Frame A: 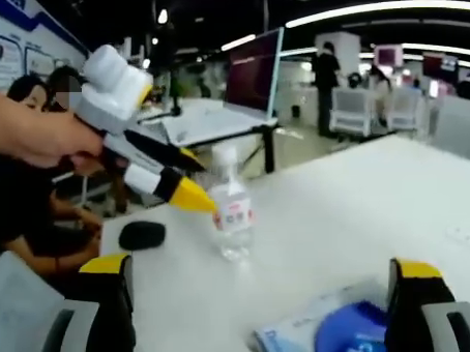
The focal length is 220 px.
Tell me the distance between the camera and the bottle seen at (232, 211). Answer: 28.9 cm.
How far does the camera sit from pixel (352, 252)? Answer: 29.7 cm.
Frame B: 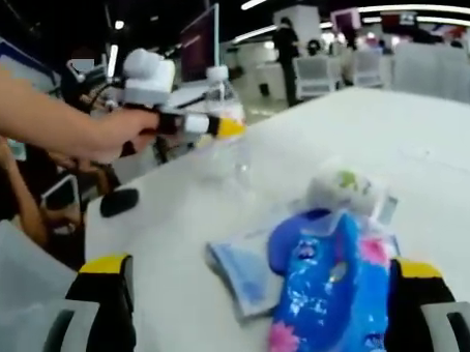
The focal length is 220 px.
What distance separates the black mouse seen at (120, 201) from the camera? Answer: 40.7 cm.
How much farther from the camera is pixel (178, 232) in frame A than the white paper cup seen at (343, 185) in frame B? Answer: 19.0 cm.
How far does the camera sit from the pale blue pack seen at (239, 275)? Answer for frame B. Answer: 20.4 cm.
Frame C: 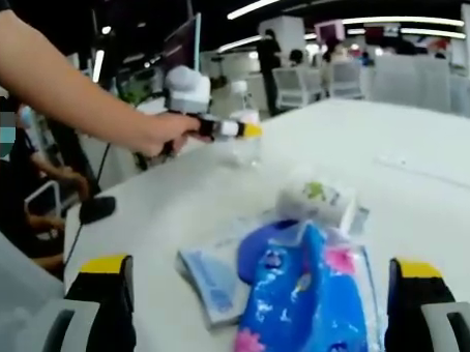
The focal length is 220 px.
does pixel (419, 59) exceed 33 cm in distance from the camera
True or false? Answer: True.
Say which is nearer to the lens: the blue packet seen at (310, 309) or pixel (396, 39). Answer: The blue packet seen at (310, 309).
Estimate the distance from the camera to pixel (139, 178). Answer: 52.5 cm.
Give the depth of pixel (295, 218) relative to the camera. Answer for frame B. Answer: 26.1 cm.
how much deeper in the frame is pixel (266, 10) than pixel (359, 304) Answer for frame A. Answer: 34.7 cm.
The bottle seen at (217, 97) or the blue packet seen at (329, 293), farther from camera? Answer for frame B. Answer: The bottle.
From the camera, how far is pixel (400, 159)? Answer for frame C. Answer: 35.3 cm.
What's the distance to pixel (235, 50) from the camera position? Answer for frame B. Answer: 439.1 cm.
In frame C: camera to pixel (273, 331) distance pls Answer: 13.3 cm.
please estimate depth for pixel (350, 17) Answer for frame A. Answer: 358.2 cm.
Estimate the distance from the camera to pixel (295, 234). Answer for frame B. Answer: 23.4 cm.
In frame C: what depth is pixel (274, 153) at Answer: 50.0 cm.
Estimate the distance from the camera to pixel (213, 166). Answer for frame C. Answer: 49.6 cm.
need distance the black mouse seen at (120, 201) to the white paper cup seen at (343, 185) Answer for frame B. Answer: 40.3 cm.
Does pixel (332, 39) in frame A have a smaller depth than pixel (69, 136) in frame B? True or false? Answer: False.
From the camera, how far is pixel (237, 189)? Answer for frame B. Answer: 37.5 cm.
